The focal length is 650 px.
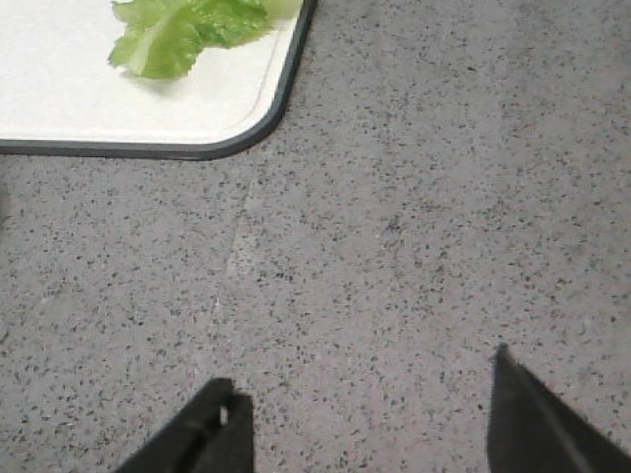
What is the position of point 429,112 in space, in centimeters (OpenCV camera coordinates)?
(6.8, -7.4, 38.7)

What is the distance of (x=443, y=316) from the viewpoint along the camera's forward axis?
30.2cm

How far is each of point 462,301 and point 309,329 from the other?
73mm

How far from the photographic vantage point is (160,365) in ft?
1.01

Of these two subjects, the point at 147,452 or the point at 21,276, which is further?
the point at 21,276

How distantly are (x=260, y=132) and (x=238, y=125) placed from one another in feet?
0.05

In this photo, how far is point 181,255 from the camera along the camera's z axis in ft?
1.14

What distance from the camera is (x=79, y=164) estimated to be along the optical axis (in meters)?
0.40

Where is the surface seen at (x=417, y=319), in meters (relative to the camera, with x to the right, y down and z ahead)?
(0.048, 0.039, 0.303)

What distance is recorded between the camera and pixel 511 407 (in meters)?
0.10

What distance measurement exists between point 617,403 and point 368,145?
0.19 meters

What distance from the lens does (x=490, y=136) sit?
368 mm

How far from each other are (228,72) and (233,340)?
0.630ft

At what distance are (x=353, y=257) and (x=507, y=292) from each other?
77mm

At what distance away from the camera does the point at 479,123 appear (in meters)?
0.38

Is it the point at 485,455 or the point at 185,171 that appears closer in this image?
the point at 485,455

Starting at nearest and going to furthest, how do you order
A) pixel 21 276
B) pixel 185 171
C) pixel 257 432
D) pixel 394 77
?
1. pixel 257 432
2. pixel 21 276
3. pixel 185 171
4. pixel 394 77

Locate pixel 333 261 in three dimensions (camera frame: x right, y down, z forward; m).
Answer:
(0.009, 0.013, 0.330)

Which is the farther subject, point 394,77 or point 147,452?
point 394,77

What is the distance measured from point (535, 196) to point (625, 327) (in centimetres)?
8.3

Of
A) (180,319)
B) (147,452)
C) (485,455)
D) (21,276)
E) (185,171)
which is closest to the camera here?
(147,452)

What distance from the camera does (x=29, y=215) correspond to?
0.38 metres

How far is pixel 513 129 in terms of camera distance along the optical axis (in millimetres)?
369
